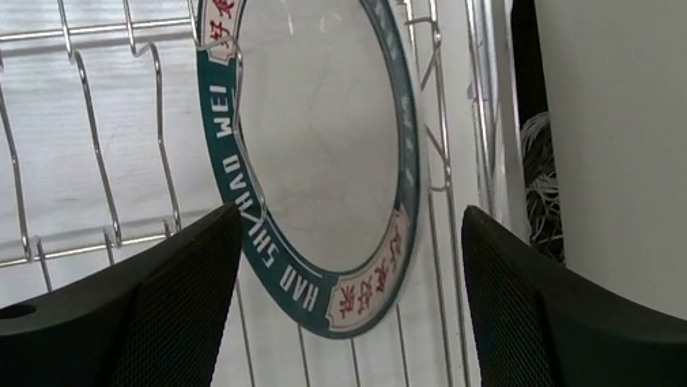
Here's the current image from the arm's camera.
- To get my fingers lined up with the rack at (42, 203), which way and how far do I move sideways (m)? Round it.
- From here, 0.17 m left.
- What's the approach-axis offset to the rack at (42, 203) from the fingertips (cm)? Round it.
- Still 8 cm.
